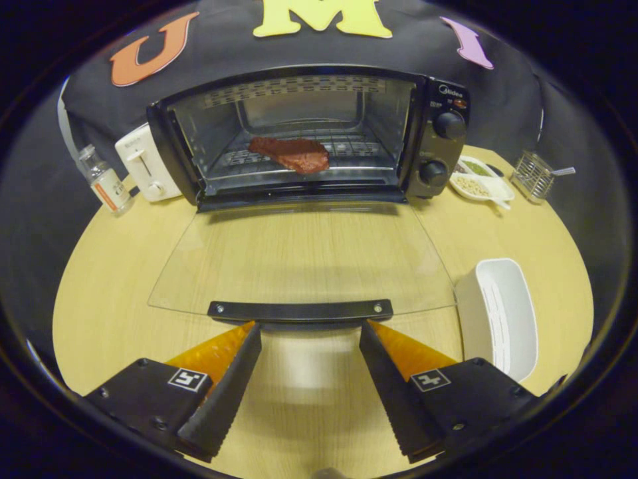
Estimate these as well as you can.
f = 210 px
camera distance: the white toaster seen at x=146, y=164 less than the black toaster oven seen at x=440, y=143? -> Nope.
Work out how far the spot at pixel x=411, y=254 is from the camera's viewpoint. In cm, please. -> 21.5 centimeters.
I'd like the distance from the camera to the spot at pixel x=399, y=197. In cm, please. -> 23.9 centimeters.
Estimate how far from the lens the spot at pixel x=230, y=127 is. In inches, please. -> 11.9 inches.
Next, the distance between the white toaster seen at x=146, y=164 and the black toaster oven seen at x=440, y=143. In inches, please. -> 15.8 inches.
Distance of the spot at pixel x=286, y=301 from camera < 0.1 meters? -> Nope.
